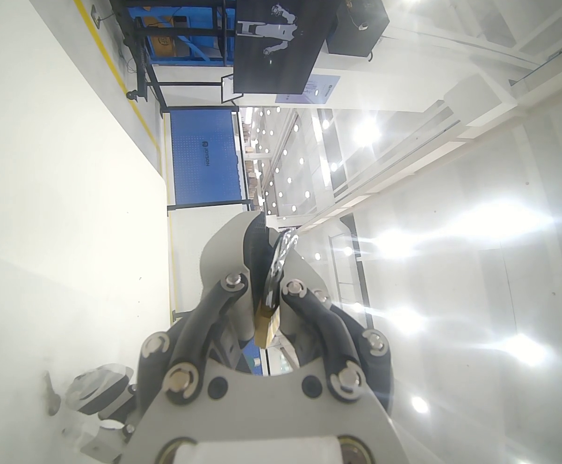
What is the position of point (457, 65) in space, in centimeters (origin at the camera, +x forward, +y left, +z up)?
(318.3, -265.0, 248.9)

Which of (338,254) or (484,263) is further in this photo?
(338,254)

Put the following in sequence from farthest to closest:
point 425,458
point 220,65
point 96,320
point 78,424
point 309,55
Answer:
point 425,458, point 220,65, point 309,55, point 96,320, point 78,424

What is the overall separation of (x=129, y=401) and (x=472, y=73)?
5140mm

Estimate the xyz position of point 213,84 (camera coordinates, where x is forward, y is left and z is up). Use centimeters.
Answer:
(262.2, 80.8, 177.4)

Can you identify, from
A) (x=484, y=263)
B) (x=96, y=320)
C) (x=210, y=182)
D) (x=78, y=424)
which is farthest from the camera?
(x=484, y=263)

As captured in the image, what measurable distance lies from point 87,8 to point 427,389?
7.772 meters

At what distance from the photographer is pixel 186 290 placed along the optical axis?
2.930m

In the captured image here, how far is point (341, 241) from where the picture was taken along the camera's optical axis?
268.36 inches

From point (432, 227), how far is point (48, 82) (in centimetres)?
597.5

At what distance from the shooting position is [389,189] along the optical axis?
19.021 ft

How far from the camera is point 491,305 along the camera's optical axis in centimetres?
407.7

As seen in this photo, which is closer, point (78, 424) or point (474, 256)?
point (78, 424)

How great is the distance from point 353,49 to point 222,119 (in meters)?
2.007

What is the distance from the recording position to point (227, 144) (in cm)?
326.7

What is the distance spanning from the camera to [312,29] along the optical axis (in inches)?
72.88

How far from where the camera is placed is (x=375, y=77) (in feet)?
10.284

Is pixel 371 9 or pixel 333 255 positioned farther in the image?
pixel 333 255

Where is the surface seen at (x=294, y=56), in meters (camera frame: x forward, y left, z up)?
(2.085, -0.133, 1.674)

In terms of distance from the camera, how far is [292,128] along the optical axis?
7.298 metres

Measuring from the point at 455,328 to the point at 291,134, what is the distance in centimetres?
686.6

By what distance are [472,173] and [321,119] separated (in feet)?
12.686

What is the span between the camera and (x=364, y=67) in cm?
298.4
